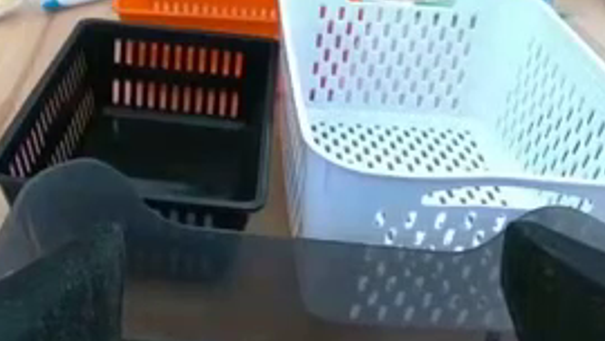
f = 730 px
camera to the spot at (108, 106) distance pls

408 millimetres

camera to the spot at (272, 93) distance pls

347 millimetres

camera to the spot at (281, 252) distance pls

260 millimetres

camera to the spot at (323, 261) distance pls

261 millimetres

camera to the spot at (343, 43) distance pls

421 millimetres

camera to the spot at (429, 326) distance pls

282 millimetres

